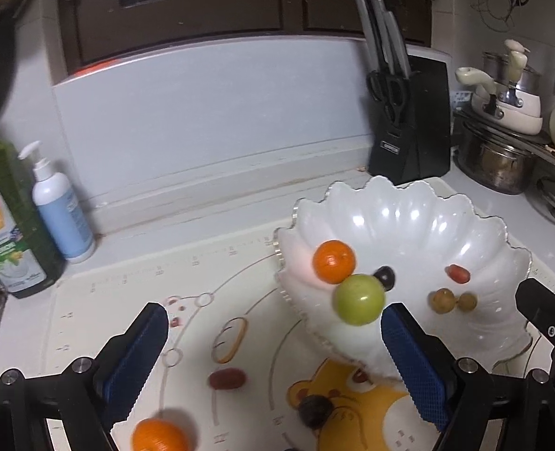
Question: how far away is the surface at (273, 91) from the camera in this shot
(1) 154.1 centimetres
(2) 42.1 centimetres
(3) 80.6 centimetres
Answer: 2

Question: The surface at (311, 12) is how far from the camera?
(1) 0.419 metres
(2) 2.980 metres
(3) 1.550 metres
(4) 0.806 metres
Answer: 1

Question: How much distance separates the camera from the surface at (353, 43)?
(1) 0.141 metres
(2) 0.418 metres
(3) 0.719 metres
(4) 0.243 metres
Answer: 2

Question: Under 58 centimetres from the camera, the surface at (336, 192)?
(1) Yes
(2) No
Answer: 1

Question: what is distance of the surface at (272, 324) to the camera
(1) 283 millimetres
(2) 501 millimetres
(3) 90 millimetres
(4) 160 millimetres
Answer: 1

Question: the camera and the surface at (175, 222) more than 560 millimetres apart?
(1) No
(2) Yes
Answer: 1

